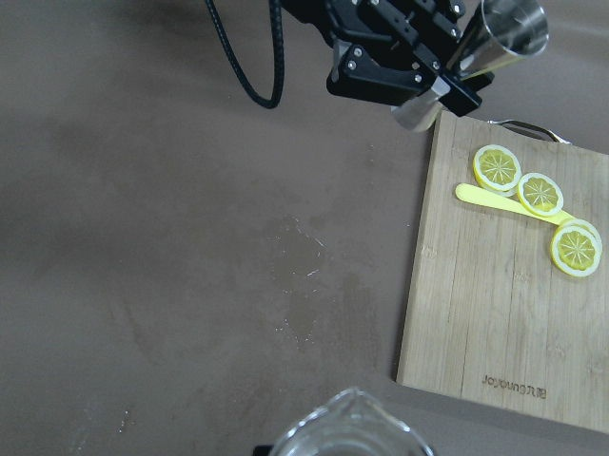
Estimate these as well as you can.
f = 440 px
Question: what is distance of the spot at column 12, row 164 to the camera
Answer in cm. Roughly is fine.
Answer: About 47 centimetres from the camera.

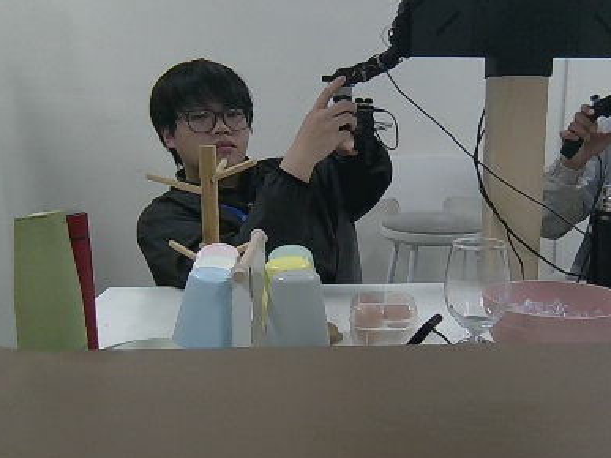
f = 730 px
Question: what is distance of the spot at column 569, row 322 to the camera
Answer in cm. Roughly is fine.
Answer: About 85 centimetres from the camera.

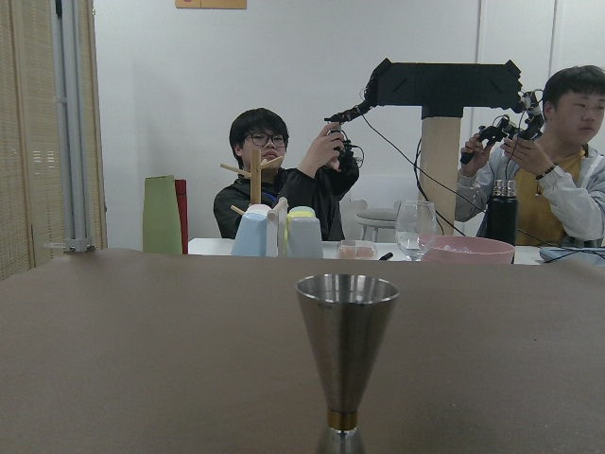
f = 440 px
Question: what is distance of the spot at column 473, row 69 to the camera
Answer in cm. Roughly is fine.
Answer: About 125 centimetres from the camera.

